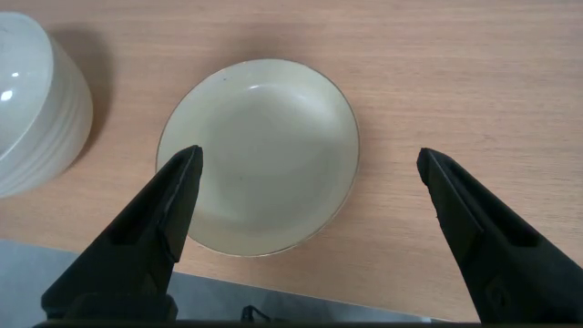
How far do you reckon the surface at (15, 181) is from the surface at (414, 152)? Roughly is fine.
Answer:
27 centimetres.
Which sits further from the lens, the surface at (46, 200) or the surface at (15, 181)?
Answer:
The surface at (46, 200).
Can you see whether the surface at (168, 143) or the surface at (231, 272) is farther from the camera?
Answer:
The surface at (168, 143).
